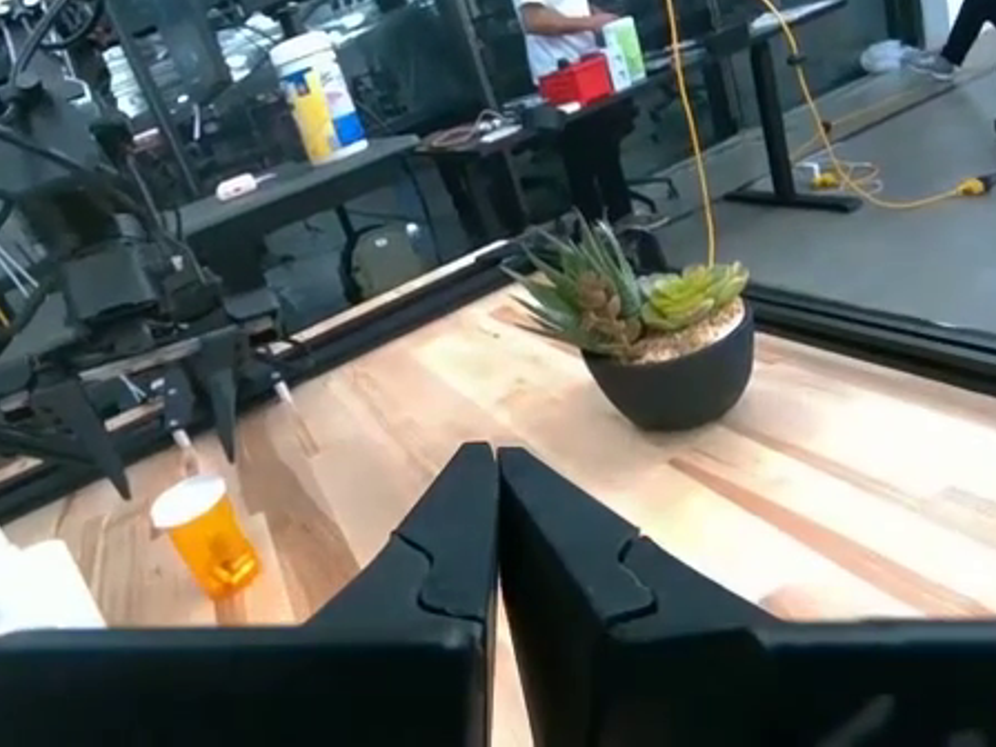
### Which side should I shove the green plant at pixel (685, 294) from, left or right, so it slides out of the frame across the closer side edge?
left

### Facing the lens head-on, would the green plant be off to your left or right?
left

